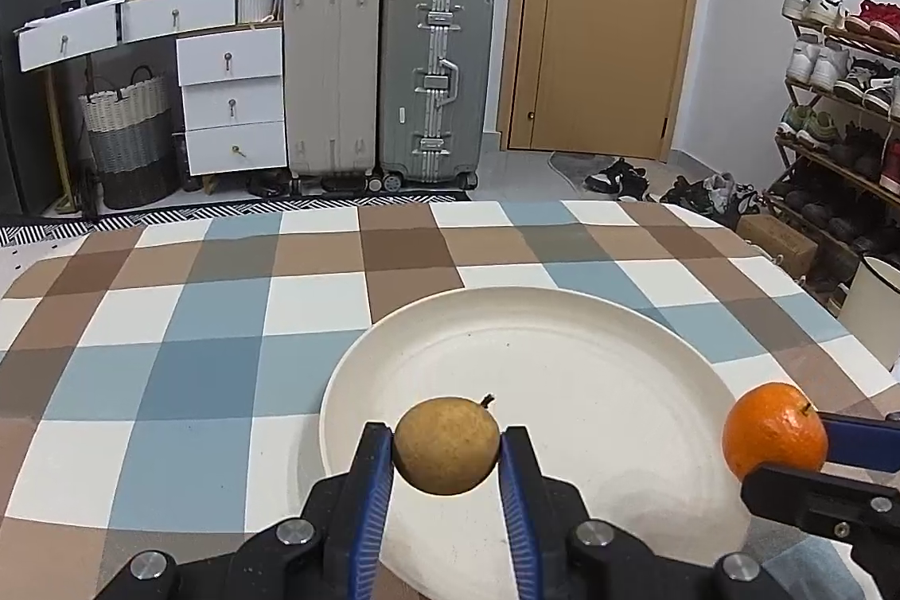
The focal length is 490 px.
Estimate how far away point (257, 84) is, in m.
1.592
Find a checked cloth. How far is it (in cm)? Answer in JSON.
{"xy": [141, 371], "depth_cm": 29.5}
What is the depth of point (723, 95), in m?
2.148
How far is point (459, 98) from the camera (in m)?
1.679
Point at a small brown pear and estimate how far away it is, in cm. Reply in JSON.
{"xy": [447, 446], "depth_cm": 11.8}
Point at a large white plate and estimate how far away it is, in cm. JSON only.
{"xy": [539, 339], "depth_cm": 33.8}
